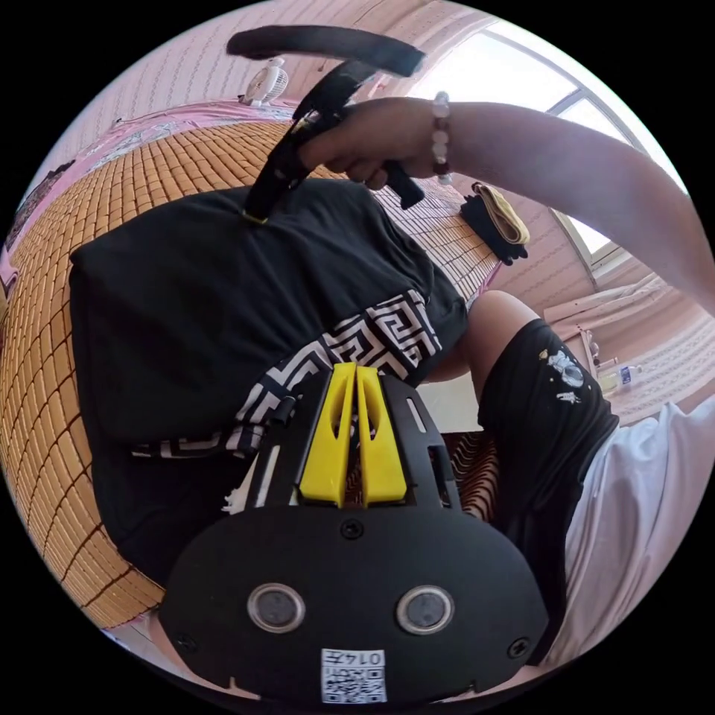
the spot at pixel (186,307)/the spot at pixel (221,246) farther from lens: The spot at pixel (221,246).
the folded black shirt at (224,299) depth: 144mm.
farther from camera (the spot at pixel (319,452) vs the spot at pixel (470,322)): The spot at pixel (470,322).
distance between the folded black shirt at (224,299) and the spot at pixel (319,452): 146mm.
